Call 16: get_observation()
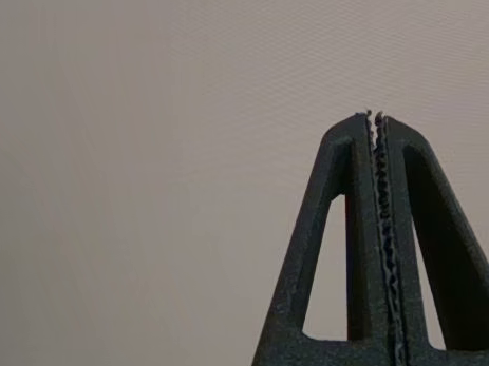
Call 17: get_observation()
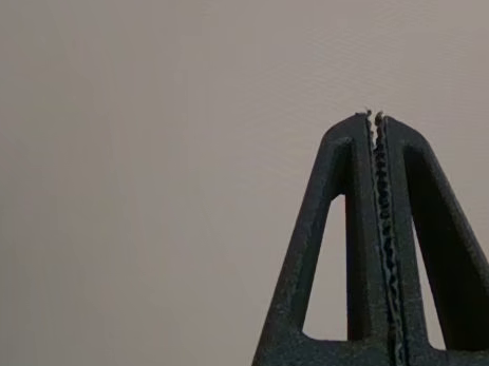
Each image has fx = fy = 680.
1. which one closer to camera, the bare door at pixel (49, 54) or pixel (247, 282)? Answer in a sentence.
The bare door at pixel (49, 54) is closer to the camera.
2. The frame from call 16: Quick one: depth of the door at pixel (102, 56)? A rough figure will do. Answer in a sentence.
The camera is 39 cm from the door at pixel (102, 56).
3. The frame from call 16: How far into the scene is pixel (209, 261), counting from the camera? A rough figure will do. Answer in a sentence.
It's roughly 53 cm from the lens.
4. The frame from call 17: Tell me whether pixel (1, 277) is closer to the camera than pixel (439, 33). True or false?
false
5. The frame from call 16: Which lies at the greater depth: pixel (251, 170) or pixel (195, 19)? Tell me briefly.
Looks like pixel (251, 170).
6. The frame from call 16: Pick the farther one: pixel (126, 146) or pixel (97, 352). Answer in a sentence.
My answer is pixel (97, 352).
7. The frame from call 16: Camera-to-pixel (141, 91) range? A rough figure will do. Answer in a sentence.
Pixel (141, 91) sits about 41 cm away.
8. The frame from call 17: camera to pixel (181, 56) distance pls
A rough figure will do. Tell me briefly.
39 cm or so.
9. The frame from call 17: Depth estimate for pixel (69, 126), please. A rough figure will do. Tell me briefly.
Close to 43 cm.
